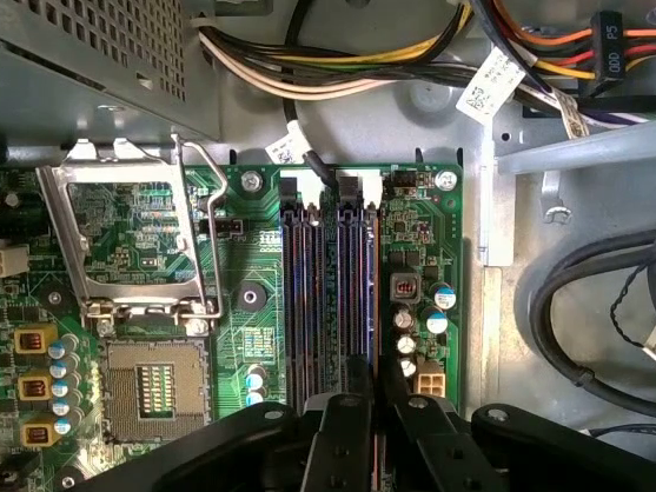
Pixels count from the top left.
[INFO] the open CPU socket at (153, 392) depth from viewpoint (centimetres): 18.3
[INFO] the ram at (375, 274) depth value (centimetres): 15.8
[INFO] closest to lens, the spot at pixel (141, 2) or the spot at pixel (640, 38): spot at pixel (141, 2)
